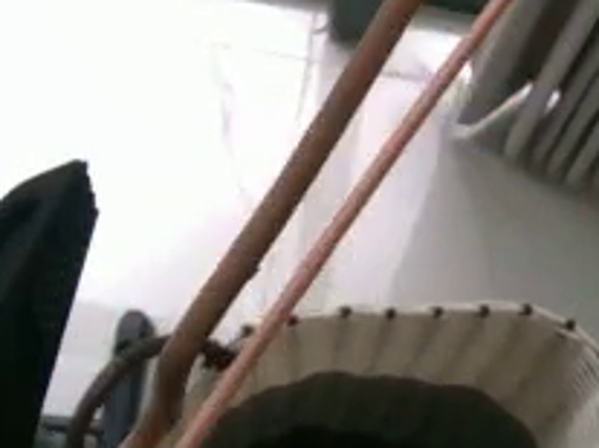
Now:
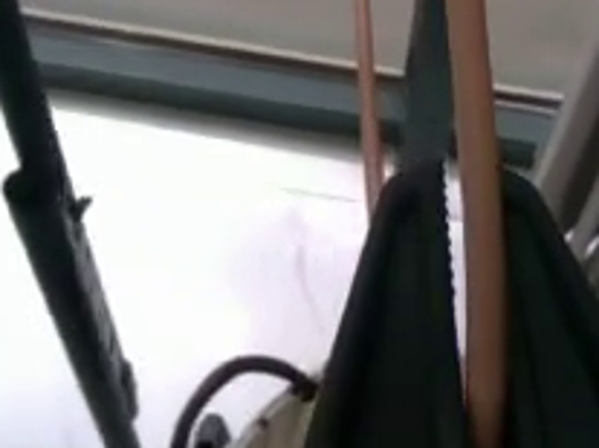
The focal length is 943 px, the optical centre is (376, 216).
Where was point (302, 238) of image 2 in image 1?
[228, 100]
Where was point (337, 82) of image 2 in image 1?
out of view
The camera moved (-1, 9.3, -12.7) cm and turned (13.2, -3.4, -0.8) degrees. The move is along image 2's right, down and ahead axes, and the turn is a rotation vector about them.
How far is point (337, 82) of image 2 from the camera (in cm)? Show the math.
In image 1: out of view, so can't triangulate
Depth by eye ~ 139.6 cm
